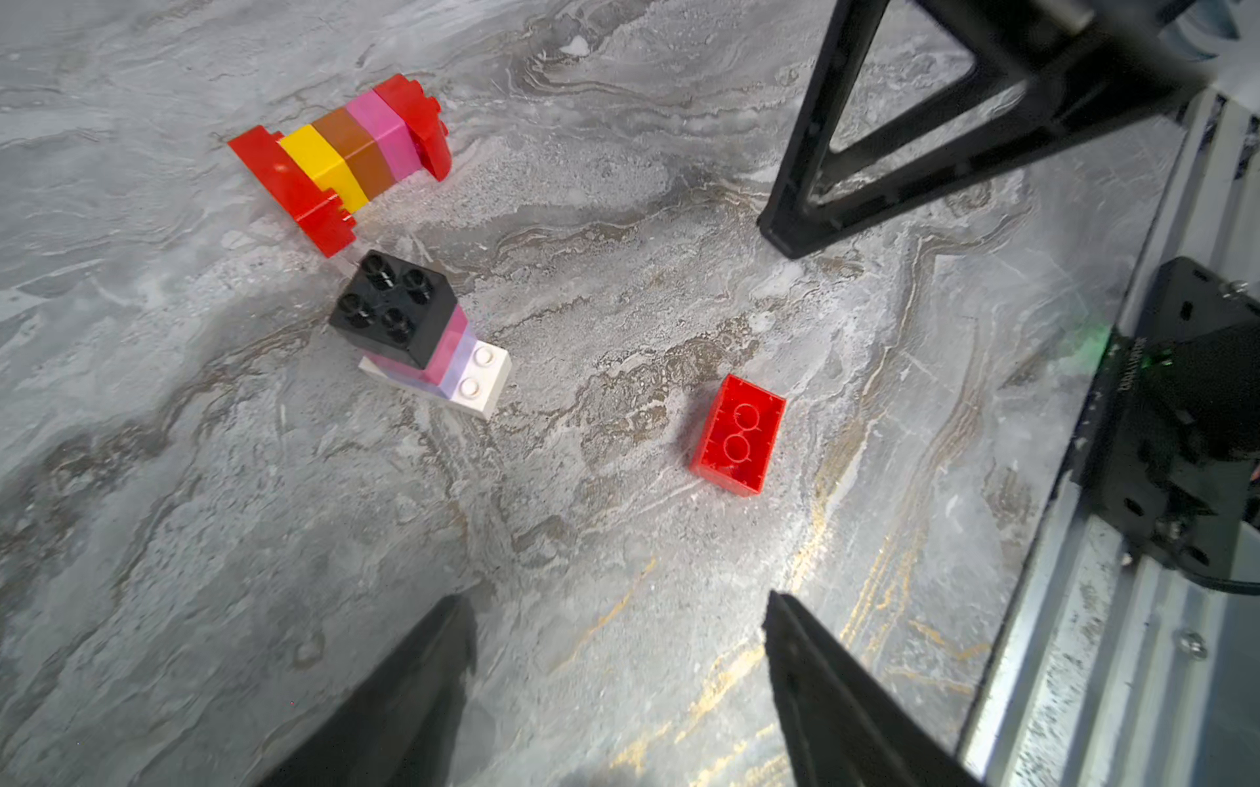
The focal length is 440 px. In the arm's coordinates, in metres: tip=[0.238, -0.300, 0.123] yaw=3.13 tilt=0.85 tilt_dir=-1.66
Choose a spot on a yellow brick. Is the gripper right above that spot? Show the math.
Yellow brick: at (325, 168)
Spot straight below the gripper: (597, 587)
Offset right in the picture ≈ -0.146 m
Offset up in the picture ≈ 0.188 m
Picture right, in the arm's axes = (cos(yaw), sin(yaw)) = (cos(3.13), sin(3.13)) = (-1.000, 0.012)
Picture up, in the arm's axes = (-sin(yaw), cos(yaw)) = (-0.012, -1.000)
Move = offset right × picture right + offset up × picture up = -0.146 × (-1.000, 0.012) + 0.188 × (-0.012, -1.000) = (0.144, -0.190) m
Target = tip + move = (0.238, -0.300) + (0.144, -0.190) = (0.382, -0.490) m
Length of the move = √(0.144² + (-0.190)²) = 0.238 m
Lined up (within 0.02 m)? 0.238 ≥ 0.02, so no
